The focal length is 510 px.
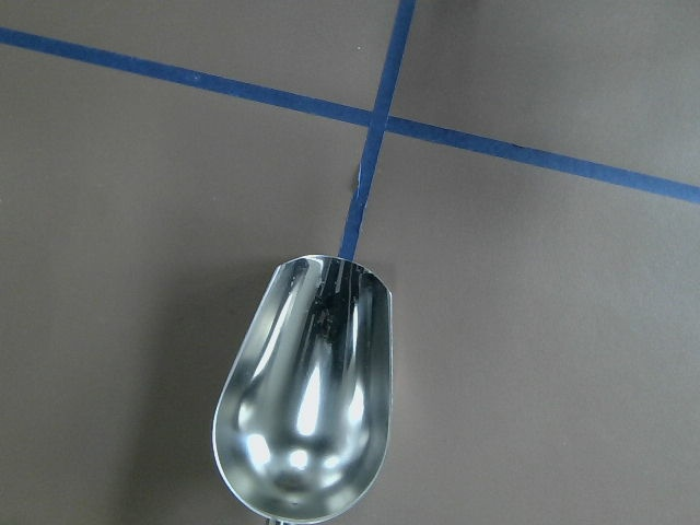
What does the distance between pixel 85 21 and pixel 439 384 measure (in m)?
0.32

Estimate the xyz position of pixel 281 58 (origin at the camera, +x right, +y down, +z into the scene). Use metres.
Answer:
(-0.044, -0.128, 0.320)

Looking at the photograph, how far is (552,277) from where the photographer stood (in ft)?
1.04

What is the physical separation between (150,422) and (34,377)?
0.08 meters

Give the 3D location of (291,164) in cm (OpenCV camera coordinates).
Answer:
(-3.8, -6.1, 31.9)

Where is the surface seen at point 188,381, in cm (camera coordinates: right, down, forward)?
(-10.3, 7.6, 32.1)

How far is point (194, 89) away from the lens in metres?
0.32

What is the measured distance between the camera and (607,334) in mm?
316

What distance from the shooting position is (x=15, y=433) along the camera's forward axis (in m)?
0.32

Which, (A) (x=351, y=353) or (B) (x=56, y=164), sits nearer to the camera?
(A) (x=351, y=353)

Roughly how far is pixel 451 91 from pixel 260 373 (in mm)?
208

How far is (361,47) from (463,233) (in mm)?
133

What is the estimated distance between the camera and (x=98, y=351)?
32.2cm

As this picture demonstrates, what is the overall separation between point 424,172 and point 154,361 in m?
0.21

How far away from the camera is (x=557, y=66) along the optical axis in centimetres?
31.6

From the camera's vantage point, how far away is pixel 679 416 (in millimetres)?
315

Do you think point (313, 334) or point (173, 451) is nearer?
point (313, 334)

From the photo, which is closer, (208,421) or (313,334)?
(313,334)

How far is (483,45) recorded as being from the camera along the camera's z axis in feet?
1.04

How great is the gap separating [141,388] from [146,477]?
0.06m

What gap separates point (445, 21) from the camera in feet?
1.04
